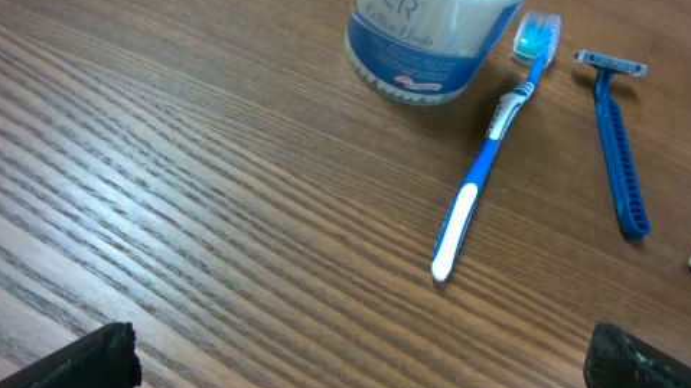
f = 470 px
- Horizontally speaking, is the blue toothbrush at <486, 166> between the blue razor at <616, 152> and the right edge of the image?
- no
- Suppose the blue razor at <616, 152> gets packed so it sits right over the blue toothbrush at <486, 166>. In the photo, does the blue razor at <616, 152> move left or right?
- left
